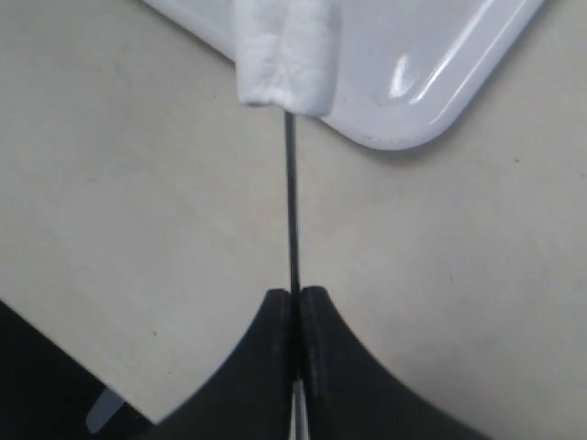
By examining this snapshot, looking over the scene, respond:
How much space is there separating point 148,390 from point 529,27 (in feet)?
0.785

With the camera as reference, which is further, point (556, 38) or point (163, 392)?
point (163, 392)

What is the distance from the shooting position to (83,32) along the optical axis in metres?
0.187

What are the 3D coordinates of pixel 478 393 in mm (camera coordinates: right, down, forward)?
(91, 94, 222)

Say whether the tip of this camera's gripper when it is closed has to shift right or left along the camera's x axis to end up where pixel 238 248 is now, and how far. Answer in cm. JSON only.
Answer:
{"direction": "left", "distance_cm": 2.7}

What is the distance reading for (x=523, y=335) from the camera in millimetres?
214

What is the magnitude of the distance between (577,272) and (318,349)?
0.173m

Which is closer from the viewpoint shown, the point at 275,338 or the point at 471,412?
the point at 275,338

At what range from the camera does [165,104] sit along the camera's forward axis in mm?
193

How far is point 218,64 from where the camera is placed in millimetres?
189

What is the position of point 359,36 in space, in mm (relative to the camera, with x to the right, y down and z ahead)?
(27, -67, 184)

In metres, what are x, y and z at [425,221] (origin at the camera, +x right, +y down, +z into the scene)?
(0.059, 0.009, 0.203)

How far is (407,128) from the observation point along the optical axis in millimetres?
190

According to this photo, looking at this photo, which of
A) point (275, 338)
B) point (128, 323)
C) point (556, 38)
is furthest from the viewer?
point (128, 323)

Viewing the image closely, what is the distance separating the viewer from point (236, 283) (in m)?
0.212

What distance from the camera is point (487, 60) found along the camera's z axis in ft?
0.599

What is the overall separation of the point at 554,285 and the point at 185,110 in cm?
18.3

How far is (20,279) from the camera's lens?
215 millimetres

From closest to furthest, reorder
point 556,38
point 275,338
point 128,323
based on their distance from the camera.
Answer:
point 275,338 → point 556,38 → point 128,323

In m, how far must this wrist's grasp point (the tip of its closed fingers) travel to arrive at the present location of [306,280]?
0.091

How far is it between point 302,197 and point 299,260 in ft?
0.098

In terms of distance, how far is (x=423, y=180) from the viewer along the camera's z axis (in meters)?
0.198

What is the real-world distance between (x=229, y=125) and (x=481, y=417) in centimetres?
18.7

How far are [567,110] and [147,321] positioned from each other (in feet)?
0.687

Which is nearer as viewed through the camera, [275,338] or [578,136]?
[275,338]

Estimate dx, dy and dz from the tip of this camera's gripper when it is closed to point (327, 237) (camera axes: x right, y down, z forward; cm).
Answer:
(1.5, -1.7, 8.6)

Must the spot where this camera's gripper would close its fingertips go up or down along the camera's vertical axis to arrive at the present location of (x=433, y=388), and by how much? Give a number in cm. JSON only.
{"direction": "down", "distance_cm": 5.8}
